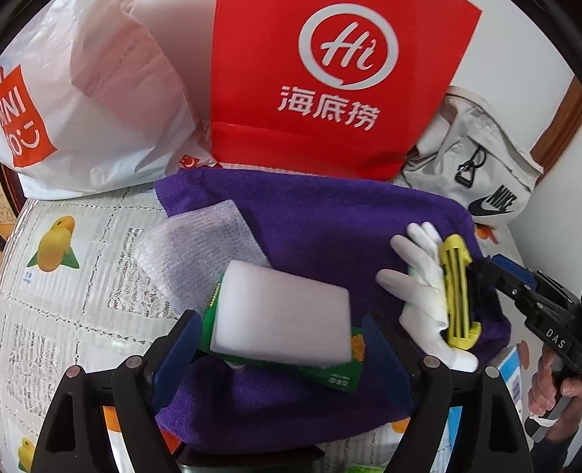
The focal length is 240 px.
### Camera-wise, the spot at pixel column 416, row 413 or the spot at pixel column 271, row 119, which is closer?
The spot at pixel column 416, row 413

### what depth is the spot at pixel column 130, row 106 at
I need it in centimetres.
13.2 cm

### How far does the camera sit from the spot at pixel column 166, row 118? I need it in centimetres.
17.8 cm

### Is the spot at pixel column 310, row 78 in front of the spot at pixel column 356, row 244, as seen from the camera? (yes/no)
Yes

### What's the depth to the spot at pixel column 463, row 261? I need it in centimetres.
17.1 cm

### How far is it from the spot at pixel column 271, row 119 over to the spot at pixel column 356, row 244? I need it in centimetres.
14.9 cm

